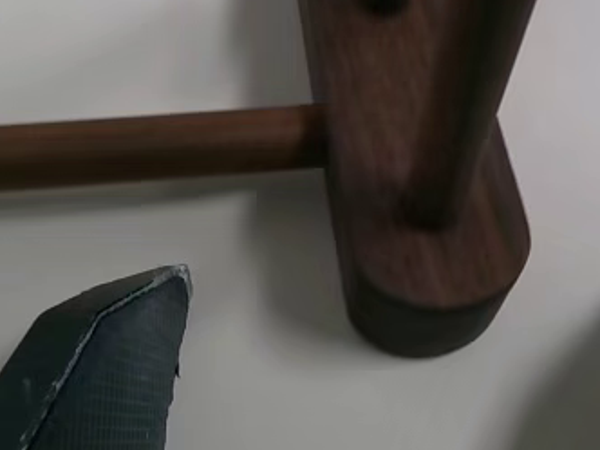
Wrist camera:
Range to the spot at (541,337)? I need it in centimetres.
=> 10.5 cm.
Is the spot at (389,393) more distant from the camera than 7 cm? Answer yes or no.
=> Yes.
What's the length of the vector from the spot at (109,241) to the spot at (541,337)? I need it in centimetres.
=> 6.7 cm.
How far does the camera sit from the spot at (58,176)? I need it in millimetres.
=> 110 mm.
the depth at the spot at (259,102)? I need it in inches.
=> 5.0 in.
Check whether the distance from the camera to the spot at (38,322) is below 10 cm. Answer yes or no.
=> Yes.
